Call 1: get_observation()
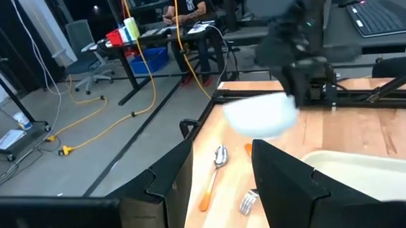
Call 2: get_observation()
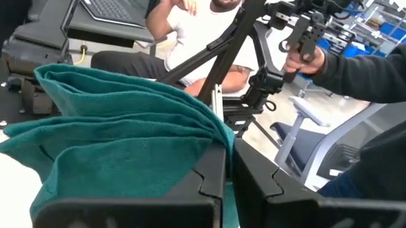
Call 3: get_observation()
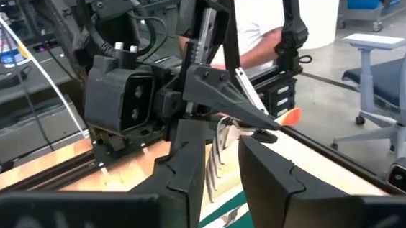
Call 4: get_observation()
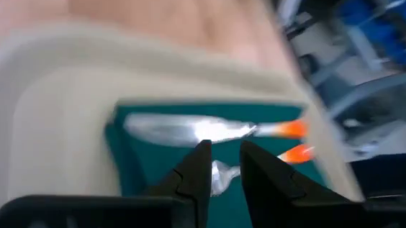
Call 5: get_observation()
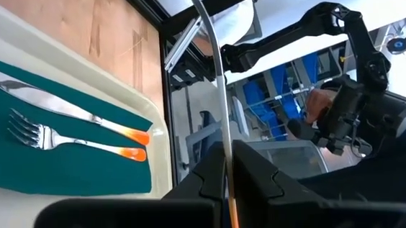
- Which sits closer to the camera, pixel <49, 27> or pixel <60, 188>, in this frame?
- Pixel <60, 188>.
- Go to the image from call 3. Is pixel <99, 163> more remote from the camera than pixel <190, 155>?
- Yes.
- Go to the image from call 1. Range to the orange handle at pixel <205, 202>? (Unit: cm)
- 58 centimeters.
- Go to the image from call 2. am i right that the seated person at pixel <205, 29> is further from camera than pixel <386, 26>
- No.
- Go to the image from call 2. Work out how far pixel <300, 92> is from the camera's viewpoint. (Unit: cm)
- 349 centimeters.
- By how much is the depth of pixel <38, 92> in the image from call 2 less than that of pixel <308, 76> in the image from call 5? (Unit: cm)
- 266 centimeters.
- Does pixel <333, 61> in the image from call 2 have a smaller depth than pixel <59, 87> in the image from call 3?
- Yes.
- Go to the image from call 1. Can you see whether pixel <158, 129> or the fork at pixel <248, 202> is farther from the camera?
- Pixel <158, 129>.
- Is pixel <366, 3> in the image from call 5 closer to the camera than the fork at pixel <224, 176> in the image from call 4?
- No.
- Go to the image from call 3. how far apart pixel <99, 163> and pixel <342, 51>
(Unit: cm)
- 293 centimeters.
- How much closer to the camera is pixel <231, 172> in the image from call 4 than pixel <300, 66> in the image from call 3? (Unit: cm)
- 61 centimeters.
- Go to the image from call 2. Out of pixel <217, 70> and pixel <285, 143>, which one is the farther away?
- Pixel <285, 143>.
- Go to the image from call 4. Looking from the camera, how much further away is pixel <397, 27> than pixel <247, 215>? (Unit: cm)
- 242 centimeters.
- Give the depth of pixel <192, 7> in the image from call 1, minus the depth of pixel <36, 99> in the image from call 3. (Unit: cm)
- 188 centimeters.
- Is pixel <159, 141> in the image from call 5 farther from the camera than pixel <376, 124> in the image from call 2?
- No.
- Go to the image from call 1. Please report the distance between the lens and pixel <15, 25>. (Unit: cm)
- 372 centimeters.
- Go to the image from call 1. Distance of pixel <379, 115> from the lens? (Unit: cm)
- 68 centimeters.
